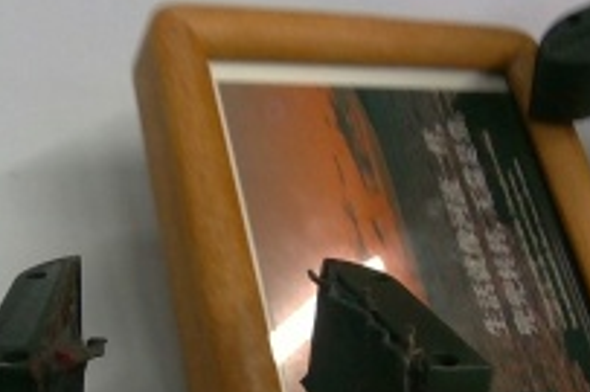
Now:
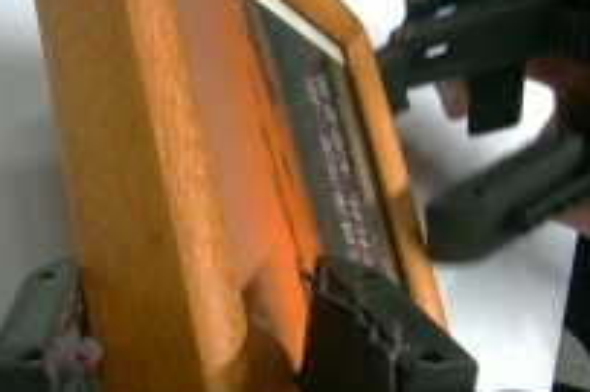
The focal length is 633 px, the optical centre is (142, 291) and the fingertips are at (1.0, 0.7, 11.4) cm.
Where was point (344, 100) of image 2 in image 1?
[501, 128]
